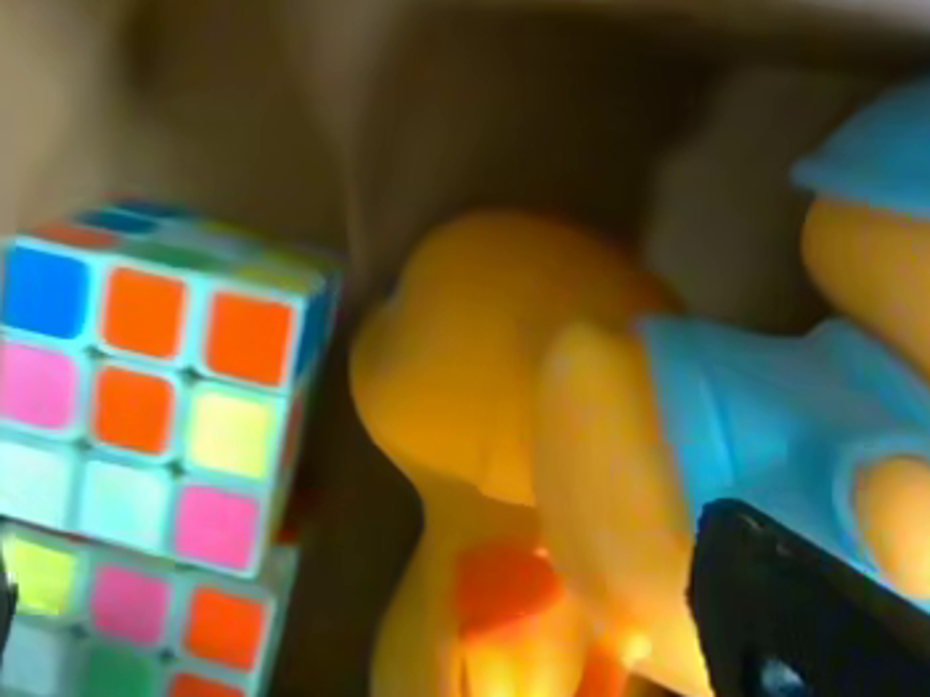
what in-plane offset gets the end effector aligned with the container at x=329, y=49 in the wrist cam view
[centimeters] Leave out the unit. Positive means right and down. [-0.6, -2.5]
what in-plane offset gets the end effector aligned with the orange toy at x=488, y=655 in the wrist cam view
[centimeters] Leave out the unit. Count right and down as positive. [+2.3, +5.1]
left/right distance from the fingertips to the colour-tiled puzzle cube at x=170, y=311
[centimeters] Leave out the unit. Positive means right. -3.3
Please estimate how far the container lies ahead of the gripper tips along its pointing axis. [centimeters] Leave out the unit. 12.9
